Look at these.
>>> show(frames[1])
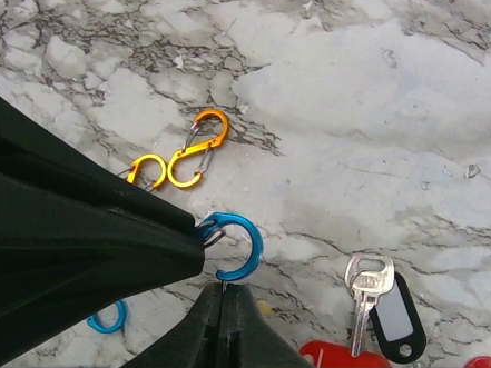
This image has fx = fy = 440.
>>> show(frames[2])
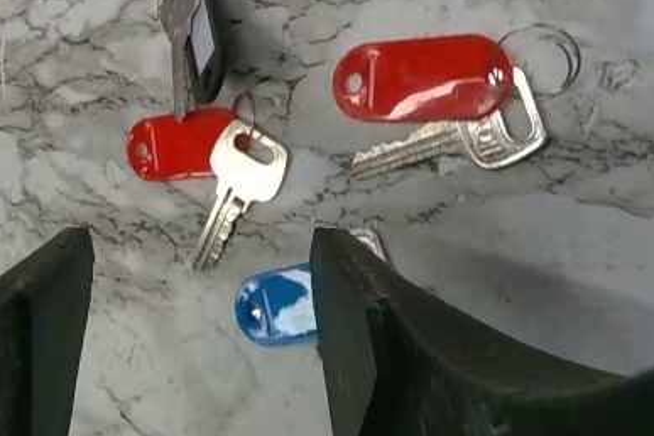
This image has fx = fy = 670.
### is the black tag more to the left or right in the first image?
Right

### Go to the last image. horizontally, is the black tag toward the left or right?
Left

